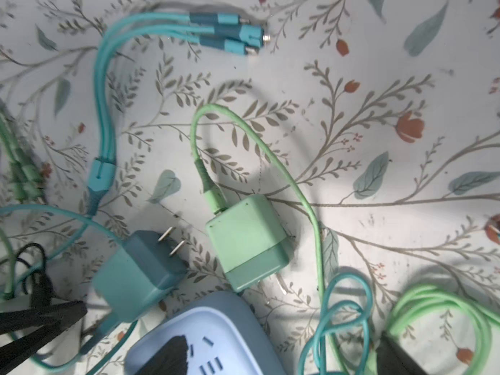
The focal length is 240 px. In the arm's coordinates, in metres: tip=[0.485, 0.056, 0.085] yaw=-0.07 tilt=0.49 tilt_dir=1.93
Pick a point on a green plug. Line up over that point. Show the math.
Green plug: at (251, 240)
Going straight down, the gripper lands at: (303, 286)
Error right in the image ≈ -0.027 m
Error up in the image ≈ 0.033 m
Image right, in the arm's axes = (cos(yaw), sin(yaw)) = (cos(-0.07), sin(-0.07)) = (0.998, -0.070)
Image up, in the arm's axes = (-sin(yaw), cos(yaw)) = (0.070, 0.998)
Move = error right * image right + error up * image up = -0.027 * (0.998, -0.070) + 0.033 * (0.070, 0.998) = (-0.025, 0.035) m
Goal = tip + move = (0.485, 0.056) + (-0.025, 0.035) = (0.460, 0.091) m
Length of the move = sqrt((-0.025)^2 + 0.035^2) = 0.043 m
Already lined up (within 0.02 m)? 0.043 >= 0.02, so no
